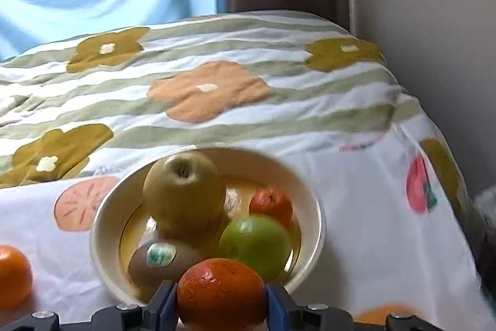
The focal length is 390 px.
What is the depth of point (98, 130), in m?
0.820
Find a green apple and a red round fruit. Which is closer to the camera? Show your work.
Green apple: at (258, 241), depth ≈ 27.7 cm
Red round fruit: at (272, 201), depth ≈ 32.6 cm
Comparison: 27.7 < 32.6
Answer: green apple
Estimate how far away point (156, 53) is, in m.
1.078
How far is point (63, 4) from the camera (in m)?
1.387
